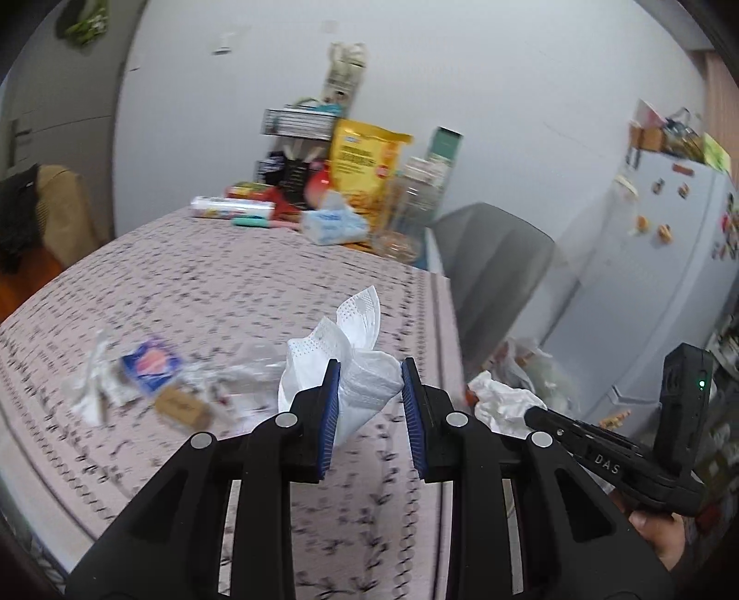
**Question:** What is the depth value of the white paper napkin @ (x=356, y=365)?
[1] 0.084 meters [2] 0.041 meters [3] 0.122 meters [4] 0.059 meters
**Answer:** [3]

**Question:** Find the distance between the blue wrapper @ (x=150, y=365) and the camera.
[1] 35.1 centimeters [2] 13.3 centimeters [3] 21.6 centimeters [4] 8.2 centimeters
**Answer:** [3]

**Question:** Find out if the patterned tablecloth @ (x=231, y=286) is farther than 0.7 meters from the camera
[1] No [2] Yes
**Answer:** [1]

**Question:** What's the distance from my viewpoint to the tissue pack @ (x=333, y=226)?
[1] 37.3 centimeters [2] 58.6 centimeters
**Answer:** [2]

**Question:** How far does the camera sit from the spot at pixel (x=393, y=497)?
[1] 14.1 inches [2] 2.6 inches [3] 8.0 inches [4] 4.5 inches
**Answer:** [3]

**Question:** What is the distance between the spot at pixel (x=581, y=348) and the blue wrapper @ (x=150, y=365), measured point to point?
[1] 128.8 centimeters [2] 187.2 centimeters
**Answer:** [1]

